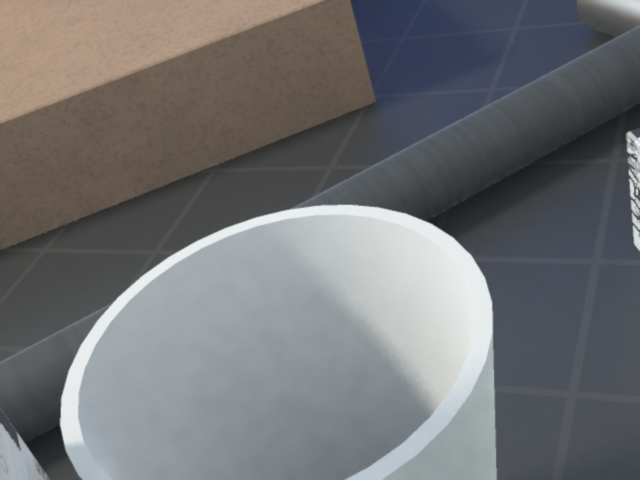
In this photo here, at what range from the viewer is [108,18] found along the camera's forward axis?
1.319ft

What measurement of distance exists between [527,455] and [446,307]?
0.078m

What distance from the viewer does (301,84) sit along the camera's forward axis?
0.371 m

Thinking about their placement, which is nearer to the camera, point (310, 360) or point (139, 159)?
point (310, 360)

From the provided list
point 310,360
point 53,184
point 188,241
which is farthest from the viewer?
point 53,184

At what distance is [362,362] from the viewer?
0.192 m

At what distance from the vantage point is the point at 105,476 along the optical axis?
0.135 m

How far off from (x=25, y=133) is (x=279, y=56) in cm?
10.3

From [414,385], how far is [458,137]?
132mm

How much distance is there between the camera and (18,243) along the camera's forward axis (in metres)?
0.371

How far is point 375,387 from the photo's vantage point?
0.638 feet

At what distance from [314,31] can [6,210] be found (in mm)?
142

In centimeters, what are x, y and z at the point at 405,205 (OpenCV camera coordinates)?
(2.8, -1.1, 29.2)

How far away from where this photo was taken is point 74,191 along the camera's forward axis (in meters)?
0.366

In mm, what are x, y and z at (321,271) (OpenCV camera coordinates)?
(0, 6, 182)

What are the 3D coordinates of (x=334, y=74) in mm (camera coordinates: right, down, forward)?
(6, -68, 373)

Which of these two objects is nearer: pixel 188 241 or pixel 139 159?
pixel 188 241

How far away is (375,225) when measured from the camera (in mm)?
170

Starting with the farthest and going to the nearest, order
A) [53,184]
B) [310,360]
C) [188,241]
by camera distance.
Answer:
[53,184]
[188,241]
[310,360]

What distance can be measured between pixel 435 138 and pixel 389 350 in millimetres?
131

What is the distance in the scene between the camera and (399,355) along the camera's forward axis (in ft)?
0.609

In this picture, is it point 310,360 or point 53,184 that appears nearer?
point 310,360

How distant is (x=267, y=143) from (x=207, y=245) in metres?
0.207
